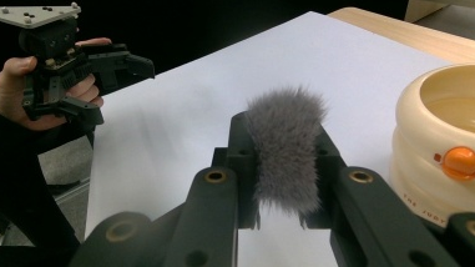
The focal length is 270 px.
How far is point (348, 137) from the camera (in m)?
0.305
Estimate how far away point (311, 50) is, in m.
0.478
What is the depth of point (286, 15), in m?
0.930
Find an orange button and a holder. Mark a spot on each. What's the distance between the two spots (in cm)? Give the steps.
Orange button: pixel (461, 162), depth ≈ 15.5 cm
Holder: pixel (458, 136), depth ≈ 15.8 cm
Difference in the image plane ≈ 1.5 cm
Depth difference = 15.8 - 15.5 = 0.3 cm
Distance = √(difference in the image plane² + depth difference²) = √(1.5² + 0.3²) = 1.5 cm
